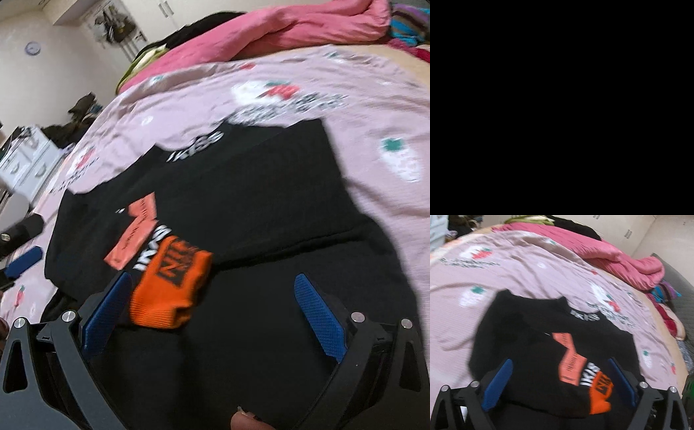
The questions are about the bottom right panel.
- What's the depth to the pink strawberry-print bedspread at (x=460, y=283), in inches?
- 8.7 inches.
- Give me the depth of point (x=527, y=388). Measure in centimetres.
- 15.3 centimetres.
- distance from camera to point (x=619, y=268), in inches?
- 34.8 inches.
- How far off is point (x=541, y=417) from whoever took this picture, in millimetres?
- 136 millimetres.
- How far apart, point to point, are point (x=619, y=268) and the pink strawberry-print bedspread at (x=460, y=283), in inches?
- 41.9 inches.
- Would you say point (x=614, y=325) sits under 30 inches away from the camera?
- Yep.
